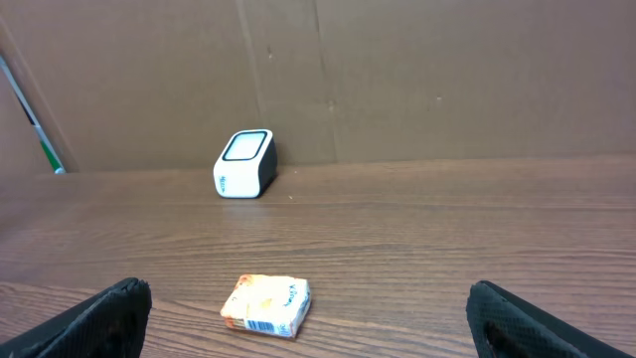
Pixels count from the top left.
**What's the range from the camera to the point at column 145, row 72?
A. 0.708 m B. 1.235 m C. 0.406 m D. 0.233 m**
A

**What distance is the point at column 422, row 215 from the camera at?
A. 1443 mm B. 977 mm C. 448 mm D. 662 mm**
C

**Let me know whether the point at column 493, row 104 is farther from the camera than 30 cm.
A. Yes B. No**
A

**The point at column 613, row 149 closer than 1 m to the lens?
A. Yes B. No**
A

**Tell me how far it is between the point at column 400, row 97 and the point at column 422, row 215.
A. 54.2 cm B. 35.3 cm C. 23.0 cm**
C

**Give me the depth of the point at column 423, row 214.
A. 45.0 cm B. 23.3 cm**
A

